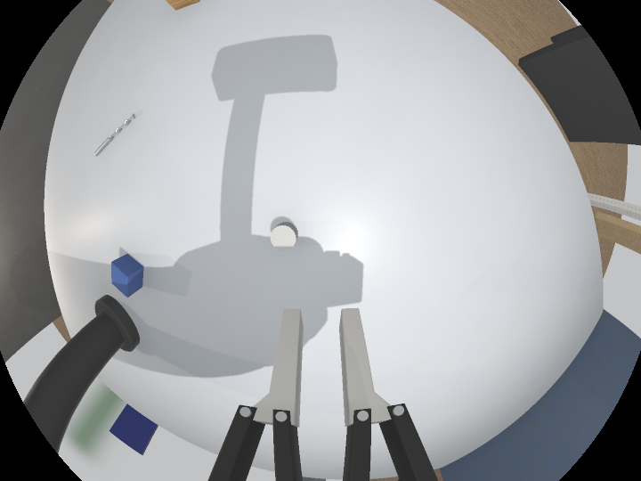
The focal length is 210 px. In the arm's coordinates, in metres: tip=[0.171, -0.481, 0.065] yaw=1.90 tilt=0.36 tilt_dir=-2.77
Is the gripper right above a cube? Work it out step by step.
Cube: pixel (126, 274)
Where the gripper would land: (321, 281)
Gap right in the picture ≈ -0.187 m
Gap up in the picture ≈ 0.008 m
Picture right, in the arm's axes = (cos(yaw), sin(yaw)) = (cos(1.90), sin(1.90)) = (-0.323, 0.946)
Picture up, in the arm's axes = (-sin(yaw), cos(yaw)) = (-0.946, -0.323)
Move = gap right * picture right + gap up * picture up = -0.187 * (-0.323, 0.946) + 0.008 * (-0.946, -0.323) = (0.053, -0.179) m
New position = tip + move = (0.171, -0.481) + (0.053, -0.179) = (0.224, -0.660) m
Distance to move = sqrt(0.053^2 + (-0.179)^2) = 0.187 m
Lined up (within 0.02 m)? 0.187 >= 0.02, so no
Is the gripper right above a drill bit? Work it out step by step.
Drill bit: pixel (114, 134)
Where the gripper would land: (321, 281)
Gap right in the picture ≈ -0.212 m
Gap up in the picture ≈ 0.150 m
Picture right, in the arm's axes = (cos(yaw), sin(yaw)) = (cos(1.90), sin(1.90)) = (-0.323, 0.946)
Picture up, in the arm's axes = (-sin(yaw), cos(yaw)) = (-0.946, -0.323)
Move = gap right * picture right + gap up * picture up = -0.212 * (-0.323, 0.946) + 0.150 * (-0.946, -0.323) = (-0.073, -0.249) m
New position = tip + move = (0.171, -0.481) + (-0.073, -0.249) = (0.098, -0.730) m
Distance to move = sqrt((-0.073)^2 + (-0.249)^2) = 0.259 m
Lined up (within 0.02 m)? 0.259 >= 0.02, so no
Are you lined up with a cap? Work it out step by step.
Cap: pixel (284, 236)
Where the gripper would land: (321, 281)
Gap right in the picture ≈ -0.025 m
Gap up in the picture ≈ 0.040 m
Picture right, in the arm's axes = (cos(yaw), sin(yaw)) = (cos(1.90), sin(1.90)) = (-0.323, 0.946)
Picture up, in the arm's axes = (-sin(yaw), cos(yaw)) = (-0.946, -0.323)
Move = gap right * picture right + gap up * picture up = -0.025 * (-0.323, 0.946) + 0.040 * (-0.946, -0.323) = (-0.030, -0.037) m
New position = tip + move = (0.171, -0.481) + (-0.030, -0.037) = (0.141, -0.518) m
Distance to move = sqrt((-0.030)^2 + (-0.037)^2) = 0.048 m
Lined up (within 0.02 m)? 0.048 >= 0.02, so no
